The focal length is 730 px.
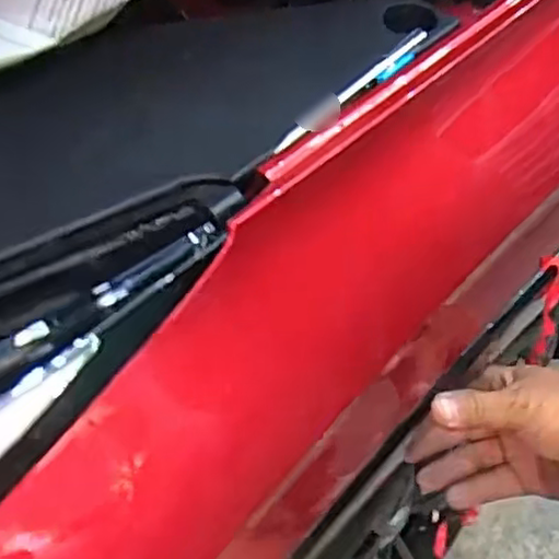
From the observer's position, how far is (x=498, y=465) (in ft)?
1.70

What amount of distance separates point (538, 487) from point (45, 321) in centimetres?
35.4

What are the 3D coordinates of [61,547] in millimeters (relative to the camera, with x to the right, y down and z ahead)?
(-120, 151, 451)

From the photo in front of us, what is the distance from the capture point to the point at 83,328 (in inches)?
12.78

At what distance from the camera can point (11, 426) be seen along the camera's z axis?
0.32 m

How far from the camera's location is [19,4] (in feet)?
1.25

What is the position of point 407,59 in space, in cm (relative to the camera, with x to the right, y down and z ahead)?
(7.3, -12.3, 39.6)

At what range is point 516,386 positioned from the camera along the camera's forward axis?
1.549 ft

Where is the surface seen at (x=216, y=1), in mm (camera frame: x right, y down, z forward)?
(-42, -198, 519)

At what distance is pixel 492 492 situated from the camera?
511 mm

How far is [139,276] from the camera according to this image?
32.8 cm

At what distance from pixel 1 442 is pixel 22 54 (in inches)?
7.60

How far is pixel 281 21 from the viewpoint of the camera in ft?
1.41

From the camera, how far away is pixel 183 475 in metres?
0.47
